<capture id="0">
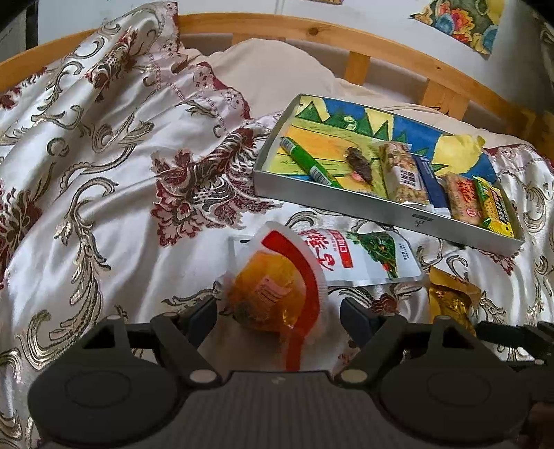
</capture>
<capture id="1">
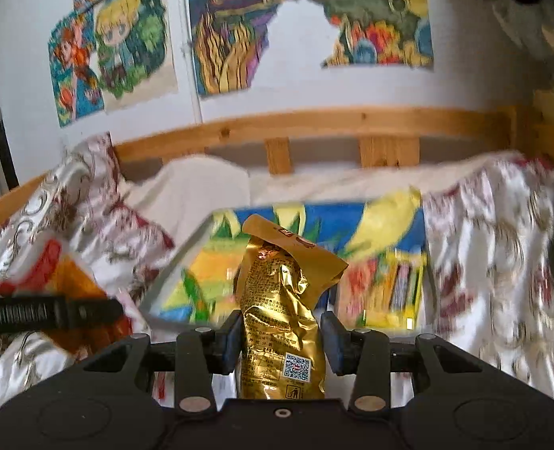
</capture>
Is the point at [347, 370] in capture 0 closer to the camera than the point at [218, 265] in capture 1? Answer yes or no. yes
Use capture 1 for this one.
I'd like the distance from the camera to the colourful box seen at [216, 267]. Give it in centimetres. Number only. 44.8
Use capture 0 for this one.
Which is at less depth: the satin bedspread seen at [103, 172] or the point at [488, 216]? satin bedspread seen at [103, 172]
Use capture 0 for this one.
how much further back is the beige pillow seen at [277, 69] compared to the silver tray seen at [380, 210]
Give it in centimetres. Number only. 15.9
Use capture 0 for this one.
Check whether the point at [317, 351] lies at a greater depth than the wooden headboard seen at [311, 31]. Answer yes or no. no
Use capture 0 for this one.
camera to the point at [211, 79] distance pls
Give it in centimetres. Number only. 36.4
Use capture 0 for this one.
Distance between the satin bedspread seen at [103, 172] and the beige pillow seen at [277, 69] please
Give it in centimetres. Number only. 37.7
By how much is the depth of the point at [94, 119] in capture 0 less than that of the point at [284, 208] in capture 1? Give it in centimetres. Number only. 24.1
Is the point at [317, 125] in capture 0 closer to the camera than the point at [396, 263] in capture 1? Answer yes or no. no
